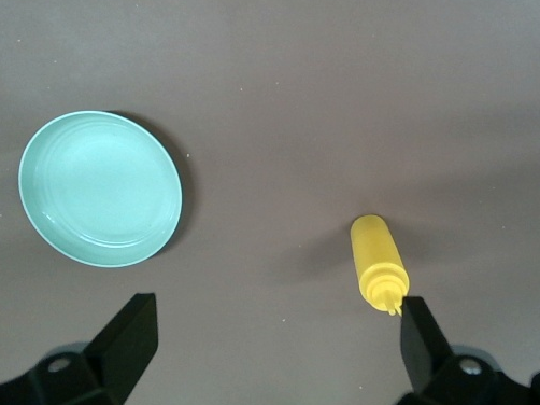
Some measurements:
gripper advance needed to reach the yellow squeeze bottle seen at [383, 278]: 0.205 m
the mint-green plate seen at [98, 181] approach depth from the jaw tips: 0.357 m
